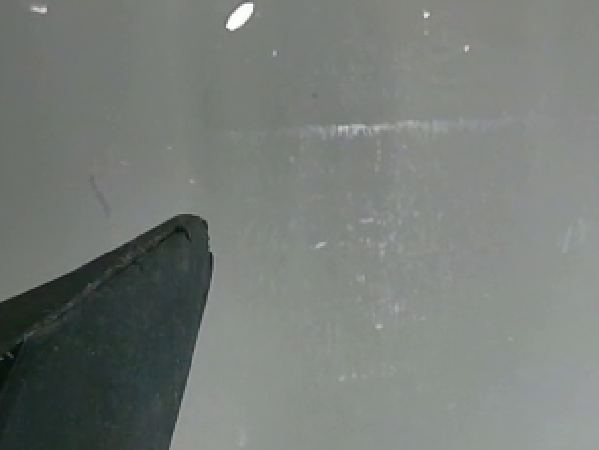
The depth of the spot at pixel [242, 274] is 27.4 cm.
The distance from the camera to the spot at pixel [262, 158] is 26.8 cm.
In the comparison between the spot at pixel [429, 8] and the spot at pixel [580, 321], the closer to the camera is the spot at pixel [429, 8].
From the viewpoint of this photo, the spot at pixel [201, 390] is 27.8 cm away.
